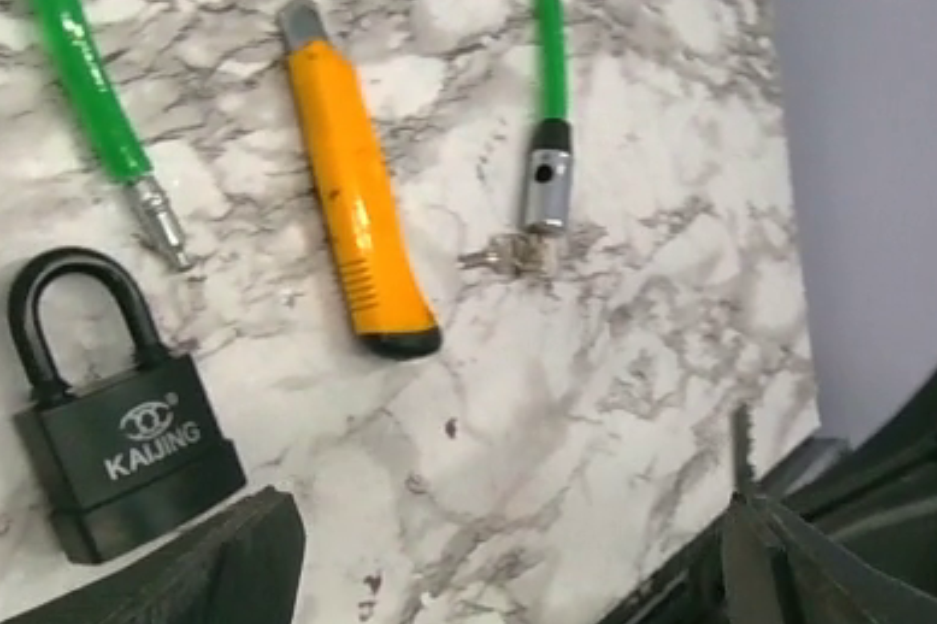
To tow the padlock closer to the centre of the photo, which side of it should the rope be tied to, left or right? Right.
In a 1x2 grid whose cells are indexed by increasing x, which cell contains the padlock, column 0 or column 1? Column 0.
